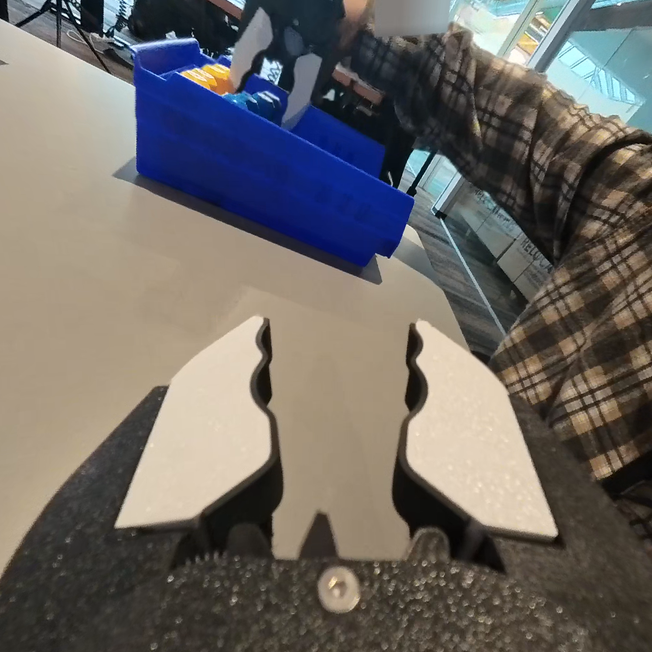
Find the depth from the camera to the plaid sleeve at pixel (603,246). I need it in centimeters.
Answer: 36.6 centimeters.
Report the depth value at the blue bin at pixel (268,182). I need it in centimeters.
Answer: 37.4 centimeters.
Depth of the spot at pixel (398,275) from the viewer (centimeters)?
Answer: 47.9 centimeters.
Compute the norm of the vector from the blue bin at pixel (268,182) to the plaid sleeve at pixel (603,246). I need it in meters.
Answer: 0.359 meters.
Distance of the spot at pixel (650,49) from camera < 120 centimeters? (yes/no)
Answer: No.
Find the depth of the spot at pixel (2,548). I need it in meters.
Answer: 0.129 meters.
